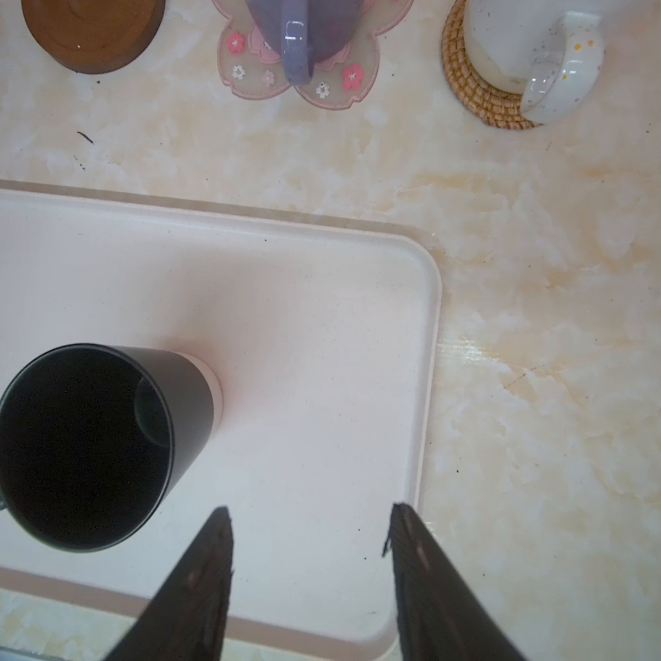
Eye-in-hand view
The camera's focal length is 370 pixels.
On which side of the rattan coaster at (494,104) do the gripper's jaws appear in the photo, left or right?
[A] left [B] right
A
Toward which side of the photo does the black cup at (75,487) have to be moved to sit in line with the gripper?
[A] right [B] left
A
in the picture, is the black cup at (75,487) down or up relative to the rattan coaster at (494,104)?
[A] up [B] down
B
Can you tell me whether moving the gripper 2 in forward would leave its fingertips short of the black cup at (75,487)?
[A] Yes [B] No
A
